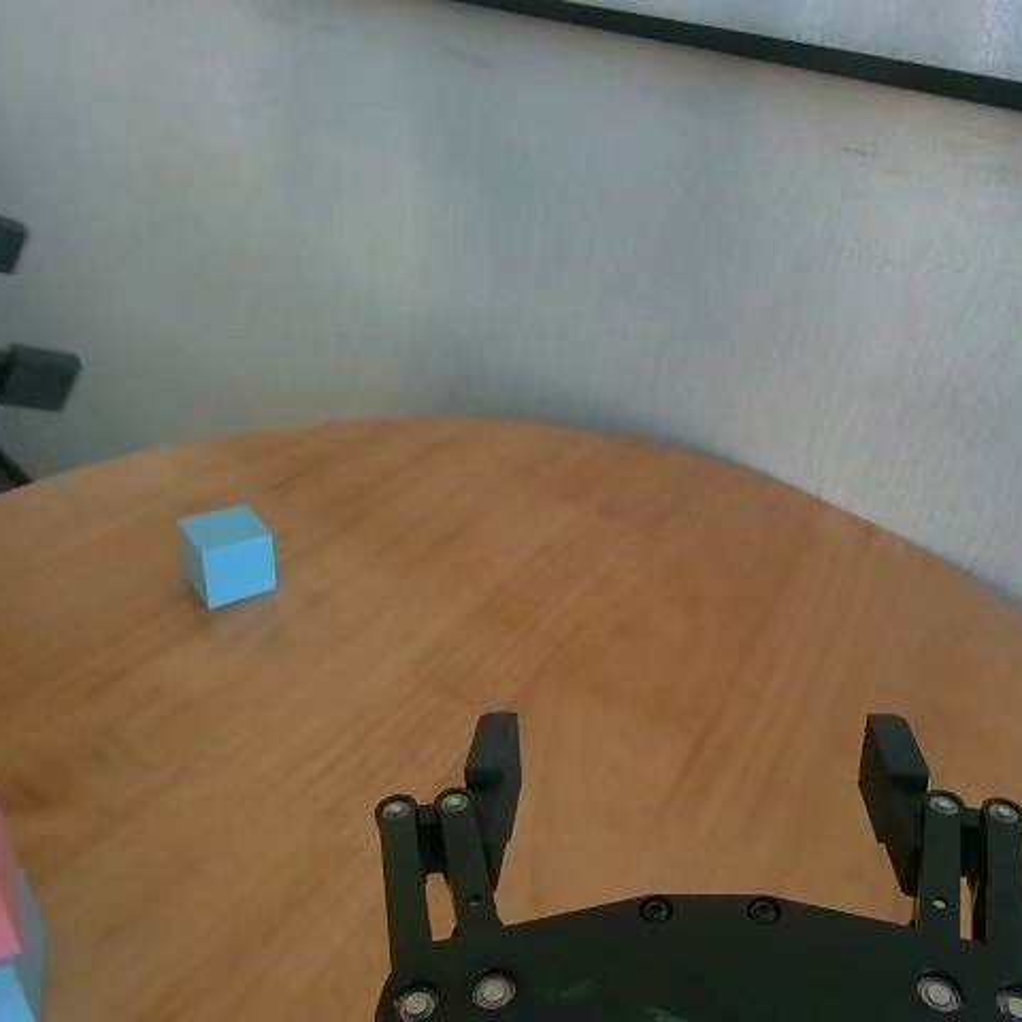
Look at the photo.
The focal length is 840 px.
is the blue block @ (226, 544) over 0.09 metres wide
no
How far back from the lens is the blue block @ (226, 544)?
0.358 metres
